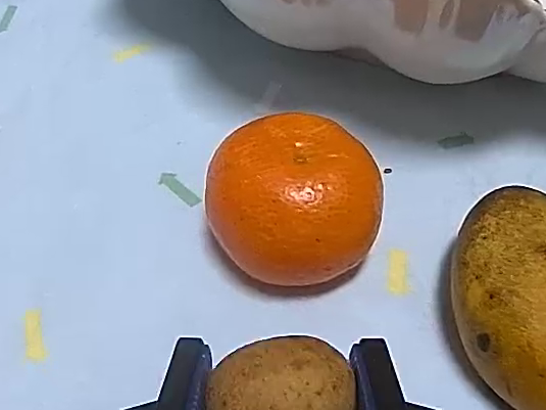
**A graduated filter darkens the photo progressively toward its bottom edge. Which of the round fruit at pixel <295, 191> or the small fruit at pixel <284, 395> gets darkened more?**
The small fruit.

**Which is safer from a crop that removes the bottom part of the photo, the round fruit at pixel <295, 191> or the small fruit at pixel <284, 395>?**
The round fruit.

